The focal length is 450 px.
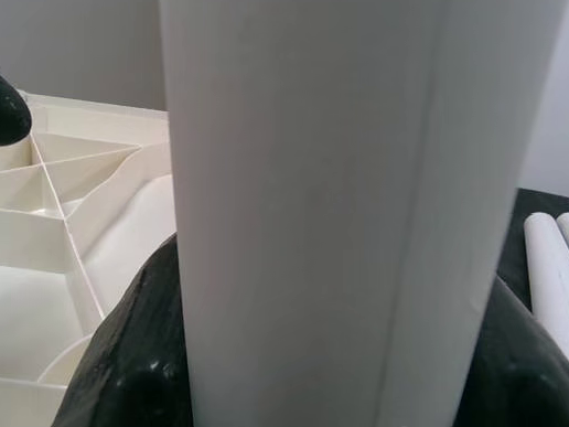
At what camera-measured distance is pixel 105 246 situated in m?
0.31

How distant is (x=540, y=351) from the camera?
6.1 cm

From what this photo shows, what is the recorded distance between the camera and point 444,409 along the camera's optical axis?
0.199ft

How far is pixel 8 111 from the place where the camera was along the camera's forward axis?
5.25 inches

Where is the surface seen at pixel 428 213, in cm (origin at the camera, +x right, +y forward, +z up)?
(1.7, 5.5, 0.0)

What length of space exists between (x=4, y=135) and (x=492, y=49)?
14.1 cm

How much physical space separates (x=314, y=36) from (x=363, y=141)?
0.01 metres

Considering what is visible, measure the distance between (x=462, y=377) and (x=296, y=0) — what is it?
51 millimetres

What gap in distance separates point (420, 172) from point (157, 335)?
0.04 metres

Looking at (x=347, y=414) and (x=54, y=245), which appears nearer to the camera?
(x=347, y=414)

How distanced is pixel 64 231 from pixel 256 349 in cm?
28.0

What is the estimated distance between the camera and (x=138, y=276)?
0.07 m

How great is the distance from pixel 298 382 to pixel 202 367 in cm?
1.3

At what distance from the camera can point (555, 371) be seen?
0.195 feet

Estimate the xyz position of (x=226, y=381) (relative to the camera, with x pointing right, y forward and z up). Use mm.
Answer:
(-7, 56, -21)

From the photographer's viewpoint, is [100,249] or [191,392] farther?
[100,249]

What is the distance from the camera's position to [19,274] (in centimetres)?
25.8

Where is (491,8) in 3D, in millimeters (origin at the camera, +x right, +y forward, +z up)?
(21, 47, 21)

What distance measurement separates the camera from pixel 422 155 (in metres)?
0.05

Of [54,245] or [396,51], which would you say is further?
[54,245]

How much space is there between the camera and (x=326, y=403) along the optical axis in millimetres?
56
